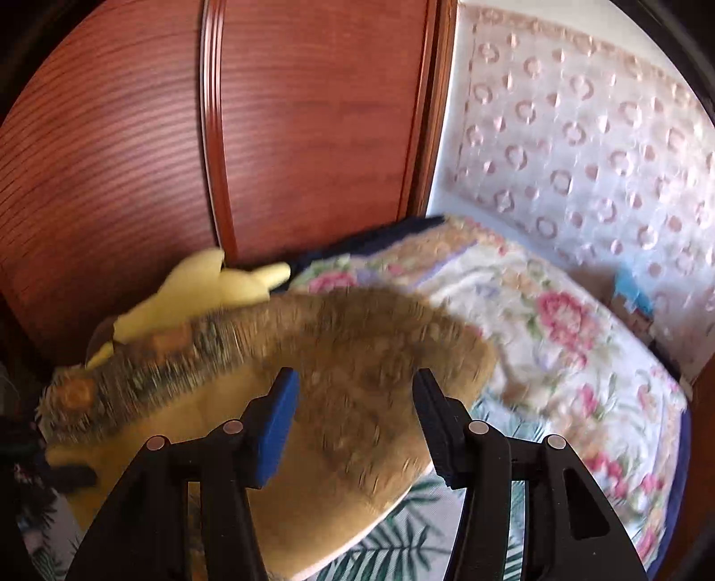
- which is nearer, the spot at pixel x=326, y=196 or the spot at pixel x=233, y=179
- The spot at pixel x=233, y=179.
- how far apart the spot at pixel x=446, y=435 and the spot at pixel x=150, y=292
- 714 millimeters.
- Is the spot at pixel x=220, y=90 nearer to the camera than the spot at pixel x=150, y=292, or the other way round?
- The spot at pixel x=220, y=90.
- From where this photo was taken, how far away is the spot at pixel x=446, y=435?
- 77 millimeters.
